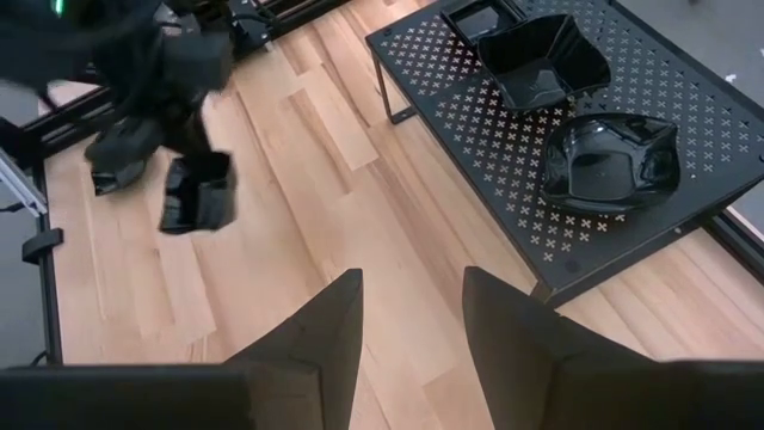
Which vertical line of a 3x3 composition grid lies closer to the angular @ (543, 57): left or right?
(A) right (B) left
(A)
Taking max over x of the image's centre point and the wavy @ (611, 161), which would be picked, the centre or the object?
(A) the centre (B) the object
(B)
